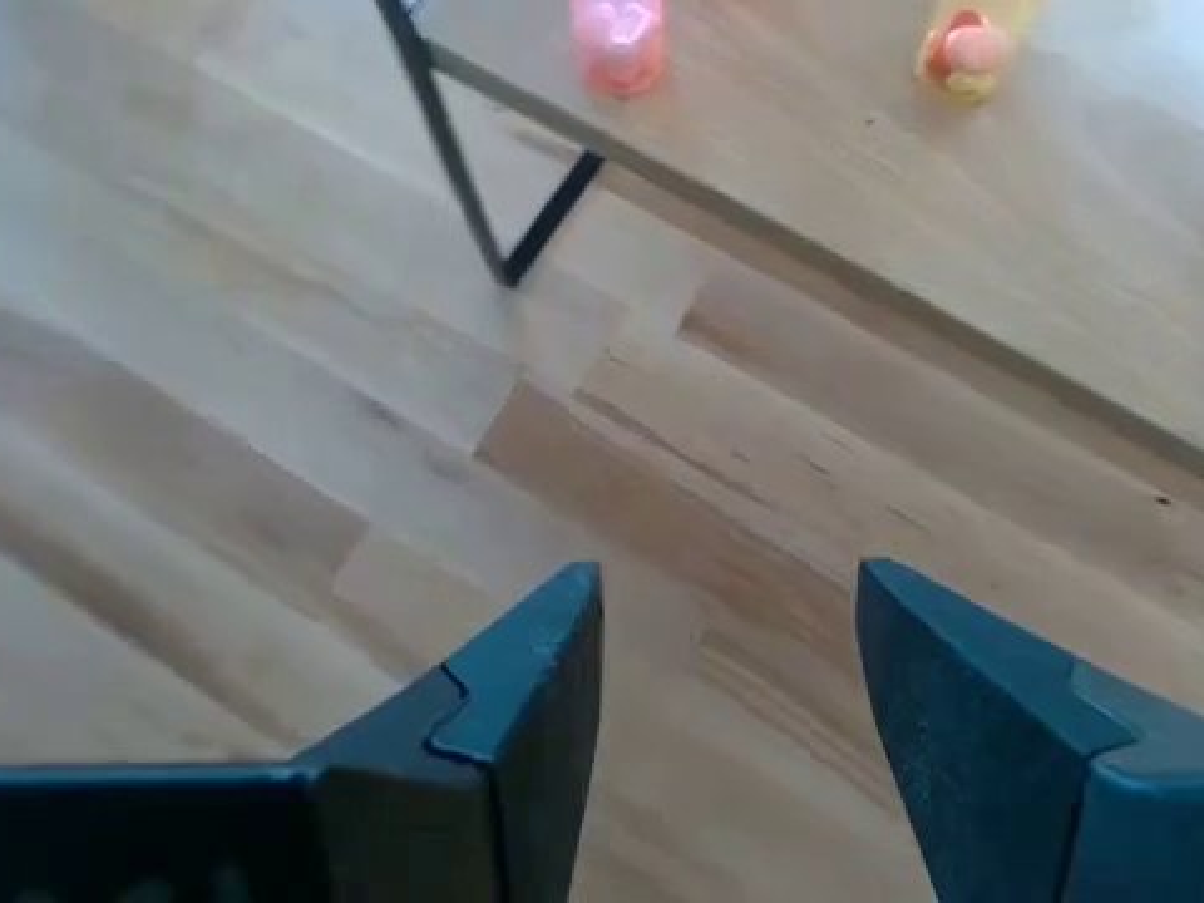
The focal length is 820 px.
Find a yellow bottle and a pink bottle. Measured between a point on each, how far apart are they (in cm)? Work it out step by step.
Yellow bottle: pixel (964, 38), depth ≈ 19.8 cm
Pink bottle: pixel (613, 51), depth ≈ 20.0 cm
Offset in the image plane ≈ 8.6 cm
Depth offset = 20.0 - 19.8 = 0.2 cm
Distance = sqrt(offset in the image plane^2 + depth offset^2) = sqrt(8.6^2 + 0.2^2) = 8.6 cm
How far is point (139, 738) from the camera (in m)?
0.311
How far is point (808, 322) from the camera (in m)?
0.359
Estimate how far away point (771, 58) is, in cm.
21.3
